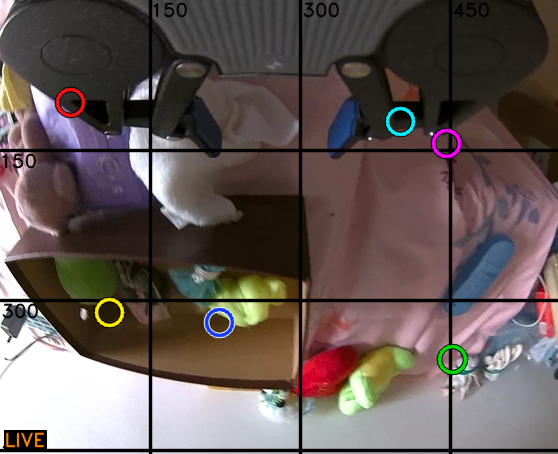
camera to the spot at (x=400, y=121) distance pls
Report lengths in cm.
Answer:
From the lens, the spot at (x=400, y=121) is about 8 centimeters away.
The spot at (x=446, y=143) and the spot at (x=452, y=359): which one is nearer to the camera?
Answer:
Looking at the spot at (x=446, y=143) and the spot at (x=452, y=359), what sits nearer the lens is the spot at (x=446, y=143).
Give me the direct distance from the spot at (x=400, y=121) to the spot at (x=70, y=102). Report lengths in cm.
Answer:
distance from the spot at (x=400, y=121) to the spot at (x=70, y=102) is roughly 11 centimeters
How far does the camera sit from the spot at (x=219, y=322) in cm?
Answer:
In camera coordinates, the spot at (x=219, y=322) has a depth of 37 centimeters.
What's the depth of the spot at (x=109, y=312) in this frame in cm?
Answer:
The picture puts the spot at (x=109, y=312) at a depth of 37 centimeters.
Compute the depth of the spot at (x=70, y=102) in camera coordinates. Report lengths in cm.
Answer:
The z-distance from the camera to the spot at (x=70, y=102) is 6 centimeters.
